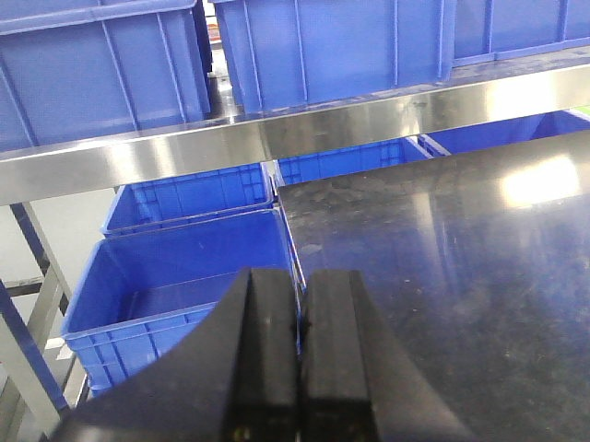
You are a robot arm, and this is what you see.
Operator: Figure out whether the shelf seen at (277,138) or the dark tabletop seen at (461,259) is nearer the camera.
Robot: the dark tabletop
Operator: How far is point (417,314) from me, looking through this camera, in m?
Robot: approx. 0.386 m
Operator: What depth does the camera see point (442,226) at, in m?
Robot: approx. 0.499 m
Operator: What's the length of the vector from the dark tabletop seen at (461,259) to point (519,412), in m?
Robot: approx. 0.170 m
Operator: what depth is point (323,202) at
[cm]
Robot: approx. 58.6 cm
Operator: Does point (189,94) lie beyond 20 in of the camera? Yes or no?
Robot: yes
